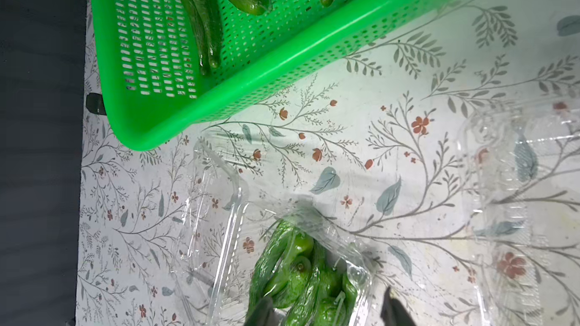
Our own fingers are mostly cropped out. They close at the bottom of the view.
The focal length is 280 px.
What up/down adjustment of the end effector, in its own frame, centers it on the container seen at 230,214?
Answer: down by 4.7 in
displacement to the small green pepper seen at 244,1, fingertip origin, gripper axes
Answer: left by 3.4 in, up by 3.4 in, forward by 9.7 in
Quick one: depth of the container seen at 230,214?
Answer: ~12.9 in
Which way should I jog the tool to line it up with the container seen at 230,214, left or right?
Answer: left
